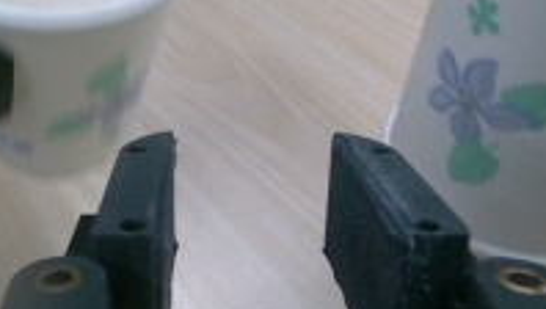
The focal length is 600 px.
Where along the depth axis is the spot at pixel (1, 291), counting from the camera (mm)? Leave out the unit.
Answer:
262
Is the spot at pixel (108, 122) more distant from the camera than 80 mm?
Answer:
yes
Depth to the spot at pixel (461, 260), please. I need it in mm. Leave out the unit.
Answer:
73
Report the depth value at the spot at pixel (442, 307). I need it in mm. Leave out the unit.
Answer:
75
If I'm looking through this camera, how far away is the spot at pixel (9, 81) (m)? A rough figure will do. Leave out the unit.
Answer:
0.13
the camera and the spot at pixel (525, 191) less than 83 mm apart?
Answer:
no
